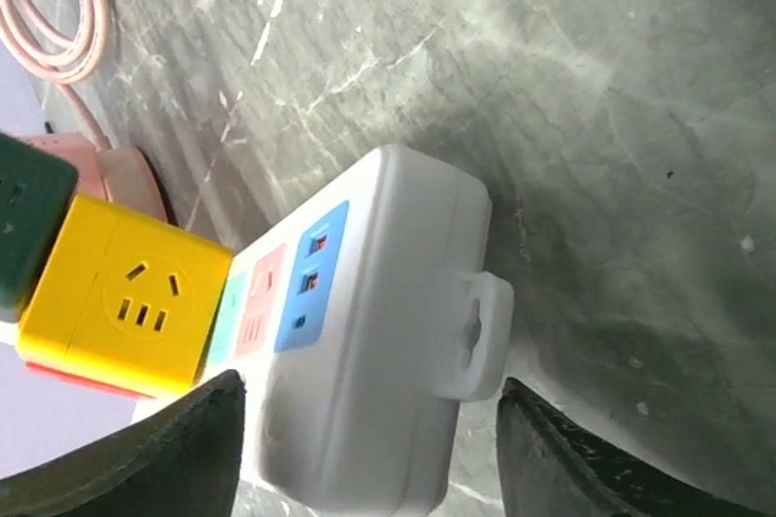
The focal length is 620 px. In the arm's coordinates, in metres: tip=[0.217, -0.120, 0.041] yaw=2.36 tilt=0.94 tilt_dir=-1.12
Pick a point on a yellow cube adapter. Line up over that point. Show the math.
Yellow cube adapter: at (118, 318)
Where the gripper would land: (372, 388)
Error right in the image ≈ -0.100 m
Error up in the image ≈ -0.022 m (measured parallel to the ground, though from here the point appears above the landing spot)
Image right, in the arm's axes = (cos(yaw), sin(yaw)) = (cos(2.36), sin(2.36)) = (-0.710, 0.704)
Image up, in the arm's axes = (-sin(yaw), cos(yaw)) = (-0.704, -0.710)
Move = error right × image right + error up × image up = -0.100 × (-0.710, 0.704) + (-0.022) × (-0.704, -0.710) = (0.086, -0.055) m
Target = tip + move = (0.217, -0.120) + (0.086, -0.055) = (0.303, -0.175) m
Length of the move = √(0.086² + (-0.055)²) = 0.102 m
Already lined up (within 0.02 m)? 0.102 ≥ 0.02, so no
